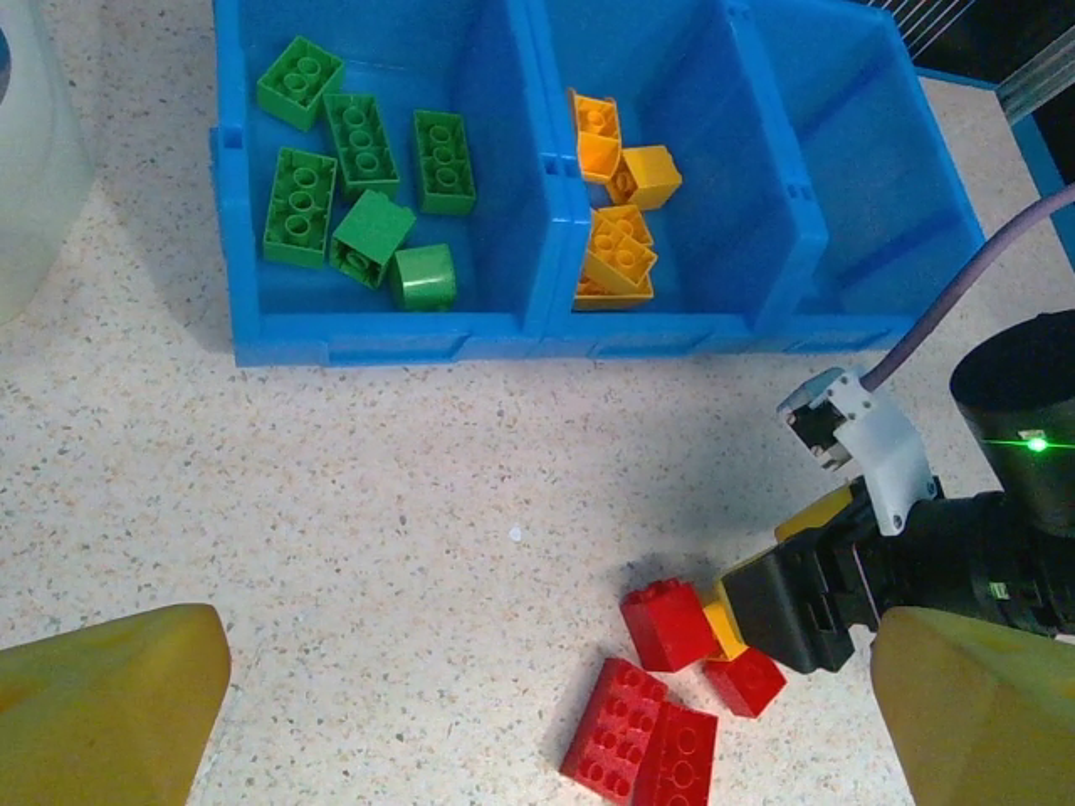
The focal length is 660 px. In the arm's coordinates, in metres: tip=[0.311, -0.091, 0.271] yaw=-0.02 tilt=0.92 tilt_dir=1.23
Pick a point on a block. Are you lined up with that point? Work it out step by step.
Block: pixel (669, 630)
Where the gripper would land if lowered vertically: (347, 655)
Gap right in the image: about 0.163 m
Gap up in the image: about 0.014 m
Image right, in the arm's axes = (cos(yaw), sin(yaw)) = (cos(-0.02), sin(-0.02)) = (1.000, -0.020)
Image up, in the arm's axes = (-sin(yaw), cos(yaw)) = (0.020, 1.000)
Move = gap right * image right + gap up * image up = 0.163 * (1.000, -0.020) + 0.014 * (0.020, 1.000) = (0.163, 0.011) m
Target = tip + move = (0.311, -0.091) + (0.163, 0.011) = (0.474, -0.080) m
Distance to move = sqrt(0.163^2 + 0.011^2) = 0.163 m
Lined up (within 0.02 m)? 0.163 >= 0.02, so no
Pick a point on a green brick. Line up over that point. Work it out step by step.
Green brick: pixel (304, 183)
Where the gripper would land if lowered vertically: (347, 655)
Gap right in the image: about -0.055 m
Gap up in the image: about 0.254 m
Image right, in the arm's axes = (cos(yaw), sin(yaw)) = (cos(-0.02), sin(-0.02)) = (1.000, -0.020)
Image up, in the arm's axes = (-sin(yaw), cos(yaw)) = (0.020, 1.000)
Move = gap right * image right + gap up * image up = -0.055 * (1.000, -0.020) + 0.254 * (0.020, 1.000) = (-0.050, 0.255) m
Target = tip + move = (0.311, -0.091) + (-0.050, 0.255) = (0.261, 0.164) m
Distance to move = sqrt((-0.050)^2 + 0.255^2) = 0.260 m
Lined up before moving (within 0.02 m)? 0.260 >= 0.02, so no
